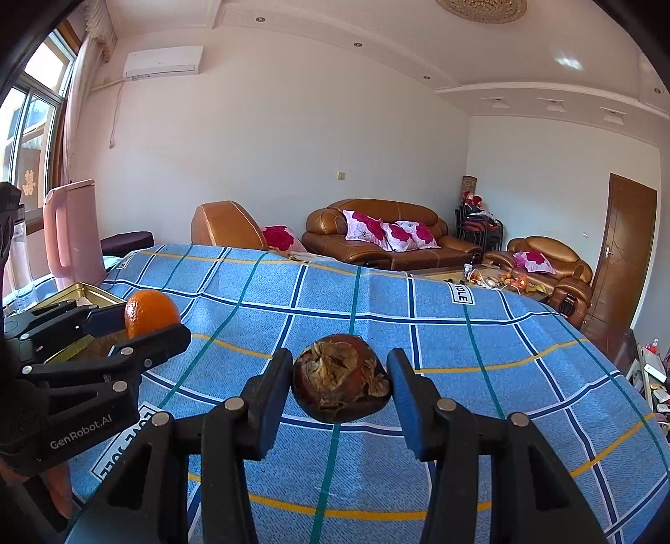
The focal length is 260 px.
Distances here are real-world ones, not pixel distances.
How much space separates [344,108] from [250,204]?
156.1 centimetres

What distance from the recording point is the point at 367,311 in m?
0.324

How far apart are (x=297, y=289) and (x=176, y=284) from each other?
0.689ft

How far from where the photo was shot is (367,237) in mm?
2367

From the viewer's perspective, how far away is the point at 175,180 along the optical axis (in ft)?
6.227

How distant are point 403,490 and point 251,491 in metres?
0.102

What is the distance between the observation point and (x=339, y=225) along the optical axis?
2492mm

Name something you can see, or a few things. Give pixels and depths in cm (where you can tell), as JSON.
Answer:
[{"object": "orange", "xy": [151, 313], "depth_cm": 12.3}, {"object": "pink jug", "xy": [75, 232]}]

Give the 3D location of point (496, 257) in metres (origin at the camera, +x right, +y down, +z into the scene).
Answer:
(1.959, -0.371, 2.729)

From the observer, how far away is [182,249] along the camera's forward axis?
412mm

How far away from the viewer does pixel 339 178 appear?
2.761 meters

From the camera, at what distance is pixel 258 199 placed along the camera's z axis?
7.891ft

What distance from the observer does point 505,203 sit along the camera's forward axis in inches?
129.42

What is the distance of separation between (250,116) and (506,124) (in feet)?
12.708

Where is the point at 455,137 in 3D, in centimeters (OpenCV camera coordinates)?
(194.5, -250.6, 340.7)

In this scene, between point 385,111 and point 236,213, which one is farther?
point 385,111

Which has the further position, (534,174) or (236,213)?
(534,174)

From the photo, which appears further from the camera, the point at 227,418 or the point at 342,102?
the point at 342,102
